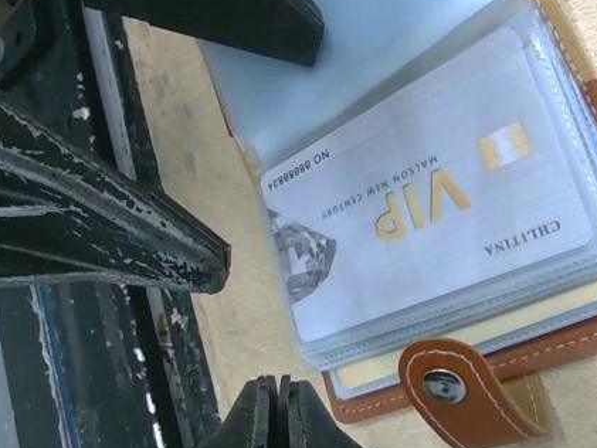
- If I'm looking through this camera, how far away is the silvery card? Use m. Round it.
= 0.16
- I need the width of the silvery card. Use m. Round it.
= 0.05
